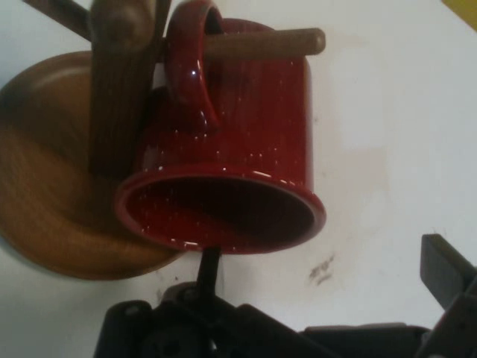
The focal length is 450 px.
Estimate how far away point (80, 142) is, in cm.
27.6
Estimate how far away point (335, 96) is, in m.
0.357
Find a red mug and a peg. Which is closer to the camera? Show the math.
Red mug: pixel (238, 149), depth ~ 17.7 cm
Peg: pixel (261, 44), depth ~ 15.7 cm
Depths: 15.7 < 17.7
Answer: peg
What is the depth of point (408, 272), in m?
0.322
